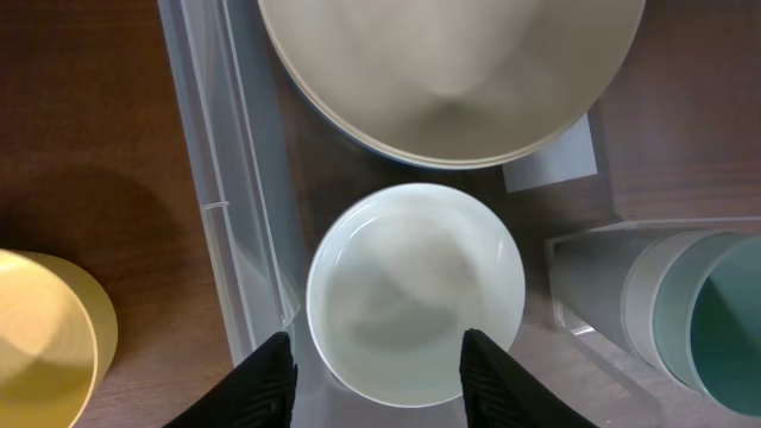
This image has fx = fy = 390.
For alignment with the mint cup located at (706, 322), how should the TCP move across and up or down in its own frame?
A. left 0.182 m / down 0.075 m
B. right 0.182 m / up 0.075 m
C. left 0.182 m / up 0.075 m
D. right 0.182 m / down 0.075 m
D.
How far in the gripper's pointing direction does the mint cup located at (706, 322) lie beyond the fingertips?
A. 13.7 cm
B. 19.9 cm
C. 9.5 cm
C.
